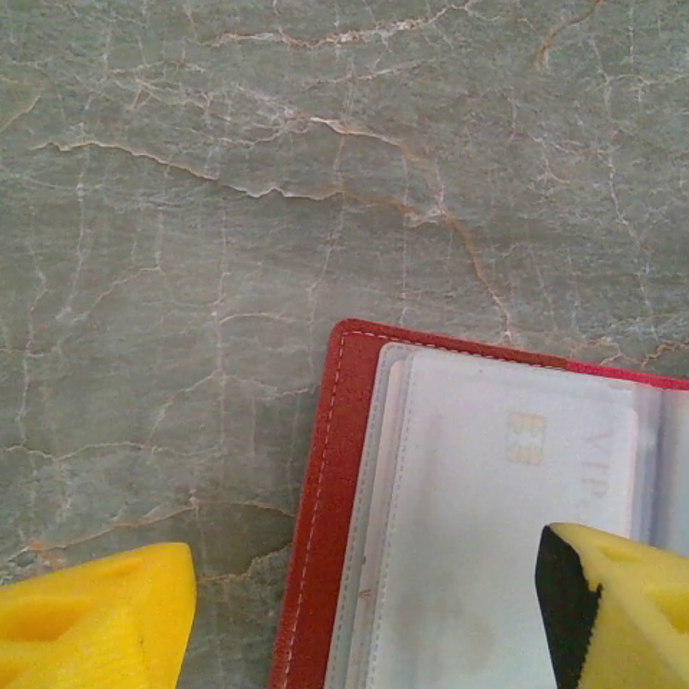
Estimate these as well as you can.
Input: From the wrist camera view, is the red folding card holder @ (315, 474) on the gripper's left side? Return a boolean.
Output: true
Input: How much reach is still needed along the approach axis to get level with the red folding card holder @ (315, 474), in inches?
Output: 1.4 inches
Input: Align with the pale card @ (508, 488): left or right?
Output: right
